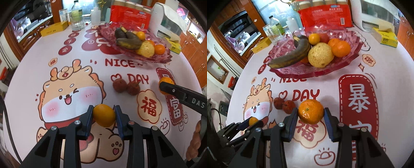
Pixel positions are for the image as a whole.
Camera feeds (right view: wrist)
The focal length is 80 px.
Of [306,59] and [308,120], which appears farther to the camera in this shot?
[306,59]

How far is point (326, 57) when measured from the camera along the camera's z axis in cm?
16.9

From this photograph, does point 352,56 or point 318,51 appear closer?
point 352,56

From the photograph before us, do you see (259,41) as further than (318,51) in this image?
Yes

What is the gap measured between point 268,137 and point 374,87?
0.761ft

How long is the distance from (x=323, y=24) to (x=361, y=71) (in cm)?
23.1

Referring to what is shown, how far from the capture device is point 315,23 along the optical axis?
0.974 ft

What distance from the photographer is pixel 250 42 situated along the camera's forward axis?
98.1cm

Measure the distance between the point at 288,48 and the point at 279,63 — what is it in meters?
0.146

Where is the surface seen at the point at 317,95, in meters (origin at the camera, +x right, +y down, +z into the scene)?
(0.016, 0.016, 0.186)

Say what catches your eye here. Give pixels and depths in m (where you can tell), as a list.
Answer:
- clear bottle (275, 27)
- kumquat (253, 120): 0.139 m
- blackened banana (292, 55): 0.162 m
- tissue box (386, 38)
- pale melon-like fruit (321, 55): 0.165 m
- pink glass fruit plate (337, 65)

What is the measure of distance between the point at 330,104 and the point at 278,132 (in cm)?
12.8

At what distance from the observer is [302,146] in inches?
5.49

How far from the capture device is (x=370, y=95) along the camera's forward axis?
14.9 cm

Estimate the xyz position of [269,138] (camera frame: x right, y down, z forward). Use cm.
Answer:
(-4.4, 5.2, 6.3)

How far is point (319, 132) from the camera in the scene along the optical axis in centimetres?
14.7

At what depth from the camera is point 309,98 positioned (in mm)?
188

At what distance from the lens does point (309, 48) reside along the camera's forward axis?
0.183 meters
